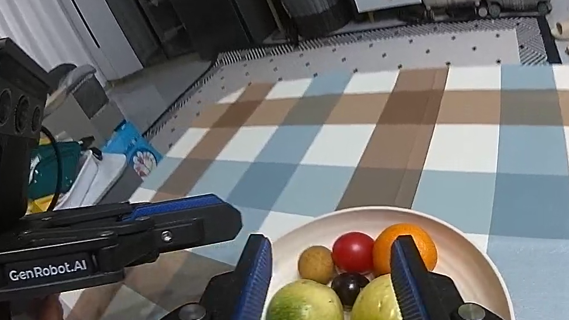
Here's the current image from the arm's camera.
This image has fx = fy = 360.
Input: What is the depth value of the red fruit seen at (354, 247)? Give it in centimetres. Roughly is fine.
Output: About 23 cm.
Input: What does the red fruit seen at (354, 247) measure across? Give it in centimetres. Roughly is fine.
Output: About 3 cm.
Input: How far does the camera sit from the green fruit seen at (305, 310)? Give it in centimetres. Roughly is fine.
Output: About 19 cm.
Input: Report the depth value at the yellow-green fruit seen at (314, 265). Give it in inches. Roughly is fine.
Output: About 9 in.
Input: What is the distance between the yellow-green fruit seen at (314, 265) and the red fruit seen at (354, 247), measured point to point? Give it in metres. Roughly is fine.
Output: About 0.03 m.
